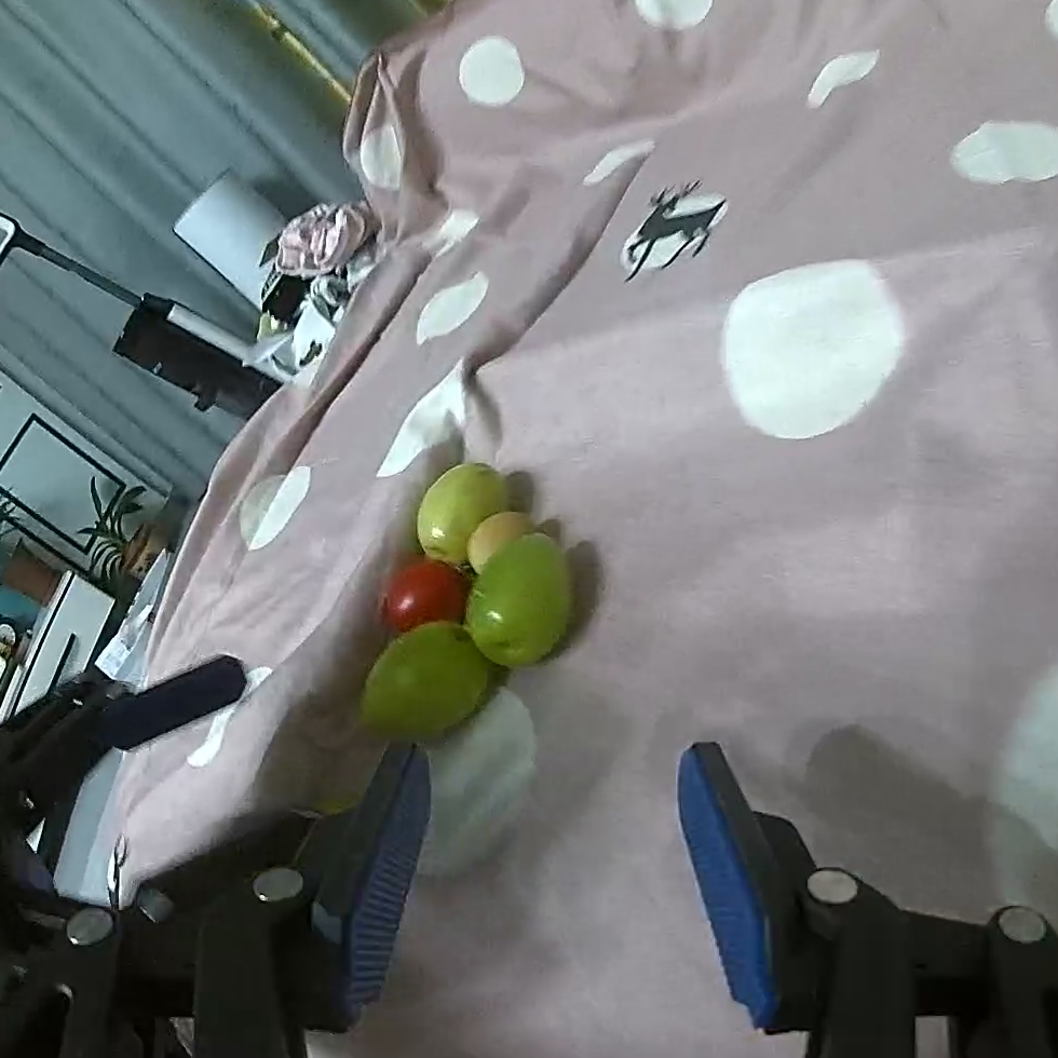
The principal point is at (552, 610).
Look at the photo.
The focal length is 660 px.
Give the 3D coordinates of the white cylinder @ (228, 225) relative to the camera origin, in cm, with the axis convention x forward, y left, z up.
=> (95.5, 59.9, 66.3)
